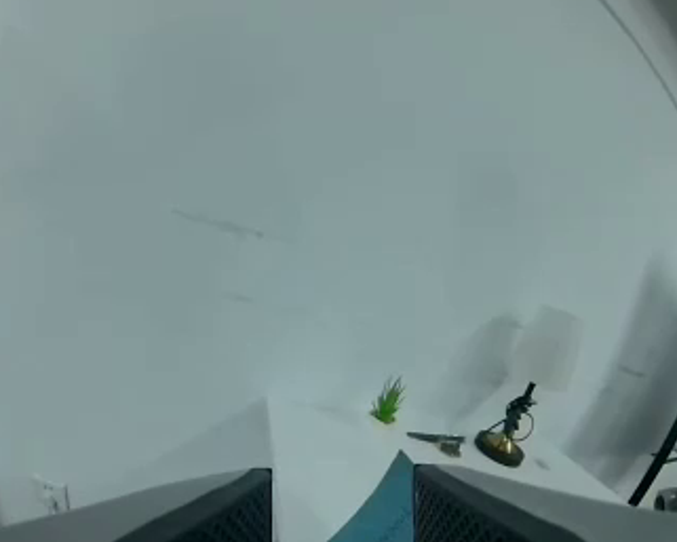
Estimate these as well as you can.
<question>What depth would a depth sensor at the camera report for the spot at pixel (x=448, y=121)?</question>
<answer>61.9 cm</answer>
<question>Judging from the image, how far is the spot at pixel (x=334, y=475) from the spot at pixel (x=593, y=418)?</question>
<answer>120.5 cm</answer>
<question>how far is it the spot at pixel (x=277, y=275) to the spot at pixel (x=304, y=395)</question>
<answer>25.4 cm</answer>
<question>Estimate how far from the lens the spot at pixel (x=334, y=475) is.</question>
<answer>43.0 cm</answer>
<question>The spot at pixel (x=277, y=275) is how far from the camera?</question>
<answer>57.0 cm</answer>
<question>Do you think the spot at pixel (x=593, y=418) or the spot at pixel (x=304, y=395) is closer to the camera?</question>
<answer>the spot at pixel (x=304, y=395)</answer>
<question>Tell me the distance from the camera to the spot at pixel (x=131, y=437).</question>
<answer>52.9 cm</answer>
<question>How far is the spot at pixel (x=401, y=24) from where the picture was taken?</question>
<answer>56.5 cm</answer>
